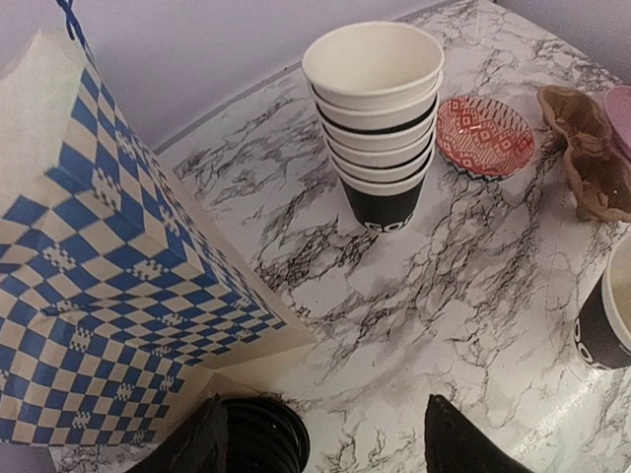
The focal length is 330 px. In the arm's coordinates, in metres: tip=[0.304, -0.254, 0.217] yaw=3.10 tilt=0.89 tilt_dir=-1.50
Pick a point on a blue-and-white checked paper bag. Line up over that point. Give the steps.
Blue-and-white checked paper bag: pixel (128, 300)
Where the gripper would land: (360, 401)
Error right in the image ≈ -0.080 m
Error up in the image ≈ 0.040 m
Image right, in the arm's axes = (cos(yaw), sin(yaw)) = (cos(3.10), sin(3.10)) = (-0.999, 0.042)
Image up, in the arm's axes = (-sin(yaw), cos(yaw)) = (-0.042, -0.999)
Move = error right * image right + error up * image up = -0.080 * (-0.999, 0.042) + 0.040 * (-0.042, -0.999) = (0.078, -0.043) m
Target = tip + move = (0.304, -0.254) + (0.078, -0.043) = (0.382, -0.297) m
Distance to move = sqrt(0.078^2 + (-0.043)^2) = 0.089 m
Already lined up (within 0.02 m)? 0.089 >= 0.02, so no
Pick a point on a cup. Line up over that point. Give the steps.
Cup: pixel (382, 206)
Where the gripper would land: (360, 401)
Error right in the image ≈ 0.031 m
Error up in the image ≈ 0.155 m
Image right, in the arm's axes = (cos(yaw), sin(yaw)) = (cos(3.10), sin(3.10)) = (-0.999, 0.042)
Image up, in the arm's axes = (-sin(yaw), cos(yaw)) = (-0.042, -0.999)
Move = error right * image right + error up * image up = 0.031 * (-0.999, 0.042) + 0.155 * (-0.042, -0.999) = (-0.037, -0.154) m
Target = tip + move = (0.304, -0.254) + (-0.037, -0.154) = (0.267, -0.408) m
Distance to move = sqrt((-0.037)^2 + (-0.154)^2) = 0.158 m
Already lined up (within 0.02 m)? 0.158 >= 0.02, so no
